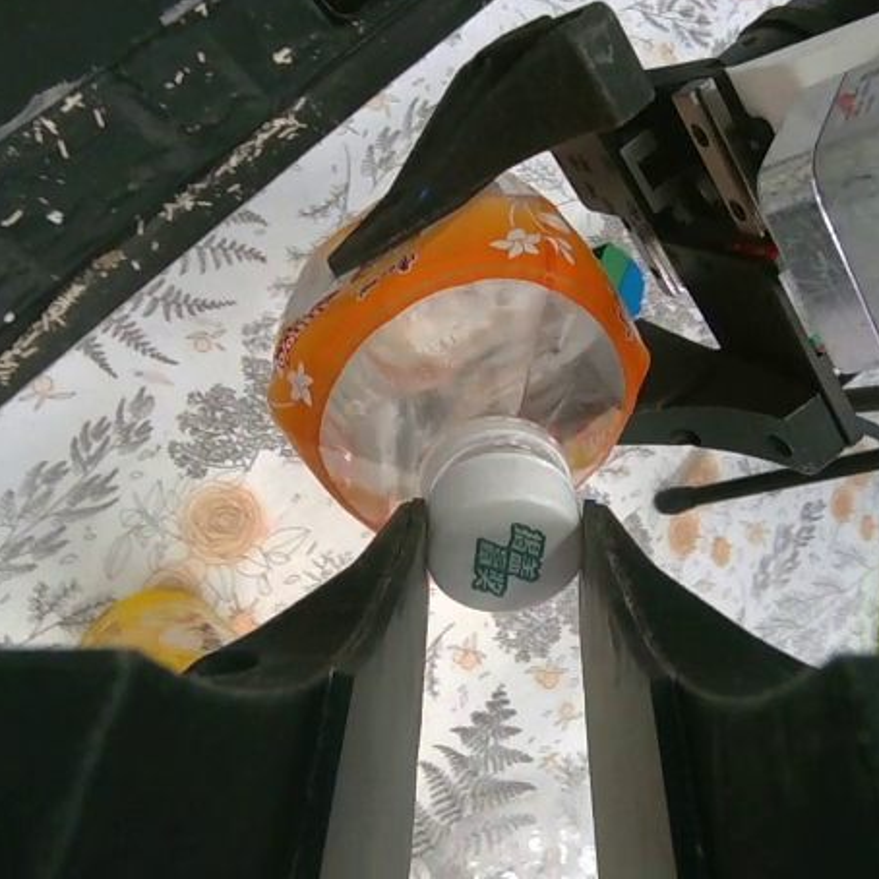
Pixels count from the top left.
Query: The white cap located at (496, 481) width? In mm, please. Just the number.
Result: 27
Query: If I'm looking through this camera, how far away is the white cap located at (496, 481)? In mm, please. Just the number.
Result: 136
